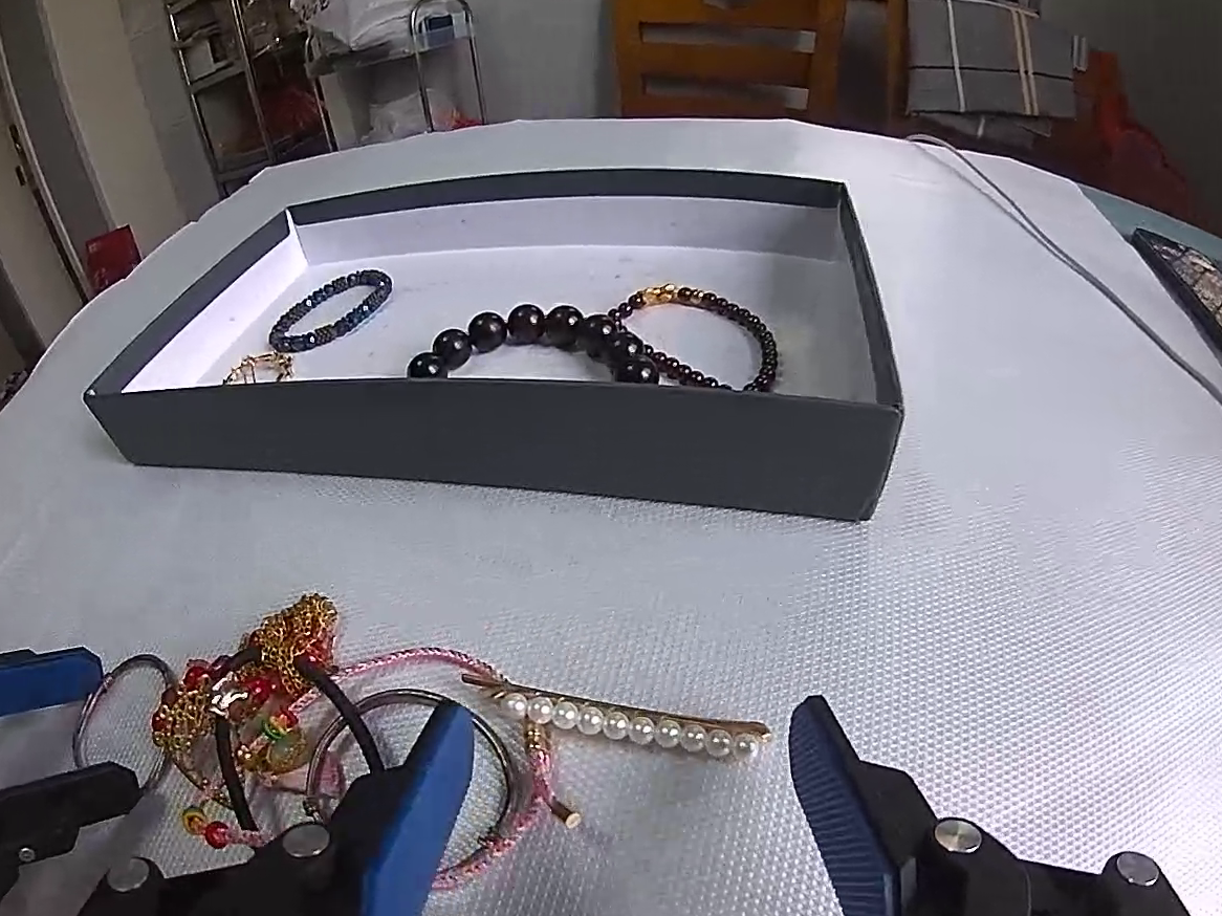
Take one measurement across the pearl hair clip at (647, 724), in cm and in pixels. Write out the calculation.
Physical span ≈ 6.0 cm
Opposite edges: (491, 698), (762, 744)
Apparent span = √((762 - 491)² + (744 - 698)²) = 275 px
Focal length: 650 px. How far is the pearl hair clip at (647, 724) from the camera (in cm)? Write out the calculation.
Distance = focal length · physical span / apparent span = 650 · 6.0 / 275 = 14.2 cm
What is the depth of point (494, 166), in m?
0.399
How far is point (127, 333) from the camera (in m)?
0.314
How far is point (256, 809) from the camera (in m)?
0.129
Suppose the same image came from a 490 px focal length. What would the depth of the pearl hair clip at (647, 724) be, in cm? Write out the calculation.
Distance = focal length · physical span / apparent span = 490 · 6.0 / 275 = 10.7 cm
